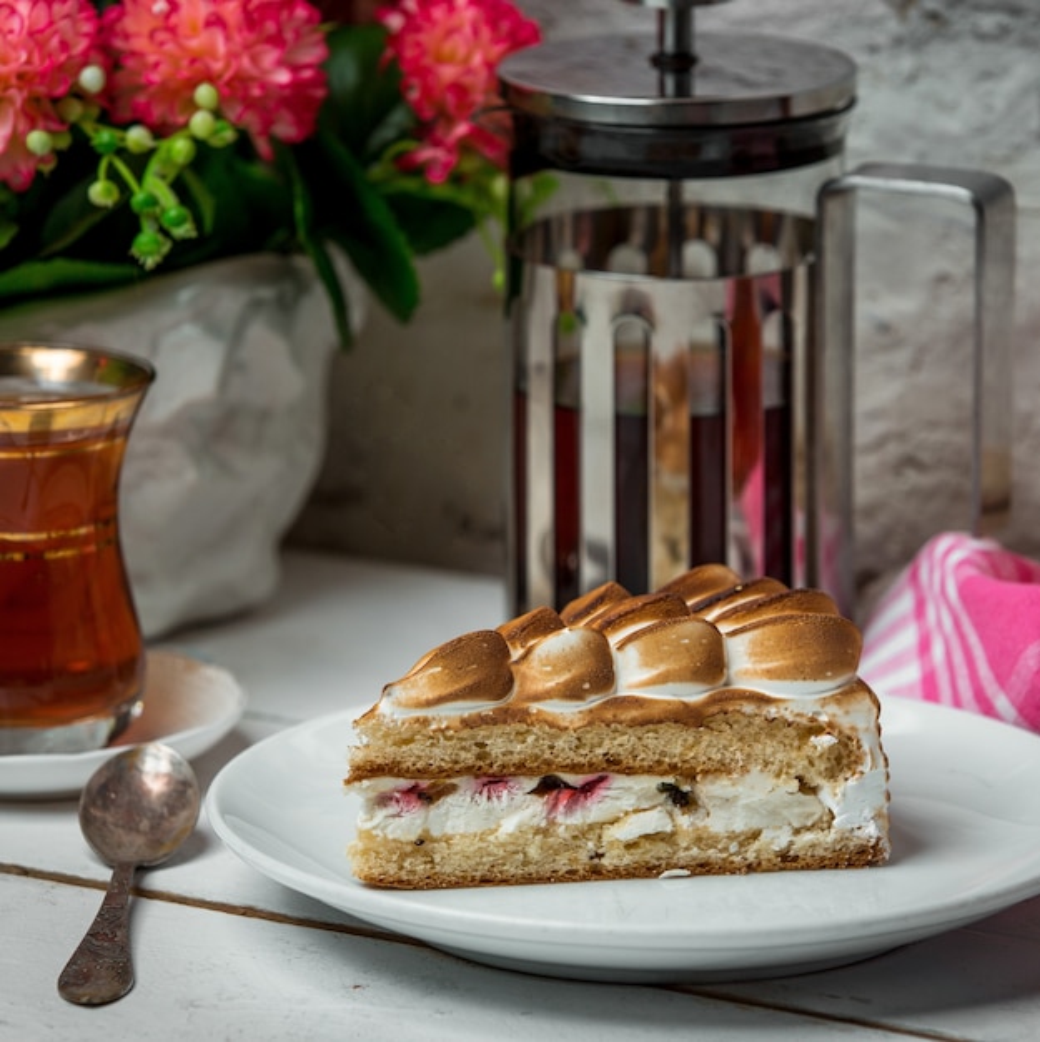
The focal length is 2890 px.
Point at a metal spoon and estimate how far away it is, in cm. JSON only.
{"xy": [128, 843], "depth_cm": 66.6}
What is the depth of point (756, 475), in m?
0.766
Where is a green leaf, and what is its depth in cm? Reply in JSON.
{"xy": [318, 248], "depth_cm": 80.5}
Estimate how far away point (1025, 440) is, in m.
0.848
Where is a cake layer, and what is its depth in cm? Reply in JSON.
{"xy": [611, 826], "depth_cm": 63.2}
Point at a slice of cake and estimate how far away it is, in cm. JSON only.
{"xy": [626, 746], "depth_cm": 62.8}
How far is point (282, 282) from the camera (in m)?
0.818
